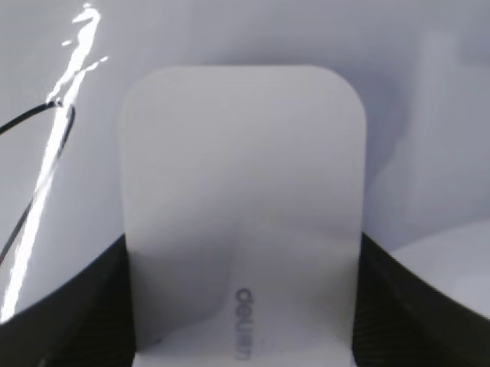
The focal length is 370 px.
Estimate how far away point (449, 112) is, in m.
0.119
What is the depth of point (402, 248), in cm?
13.5
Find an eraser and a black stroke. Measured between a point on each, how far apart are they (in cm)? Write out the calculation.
Eraser: at (243, 191), depth ~ 9.5 cm
Black stroke: at (32, 114), depth ~ 14.5 cm
Gap across the image ~ 8.5 cm
Depth gap = 14.5 - 9.5 = 5.0 cm
Distance = sqrt(gap across the image**2 + depth gap**2) = sqrt(8.5**2 + 5.0**2) = 9.9 cm
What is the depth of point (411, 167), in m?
0.126
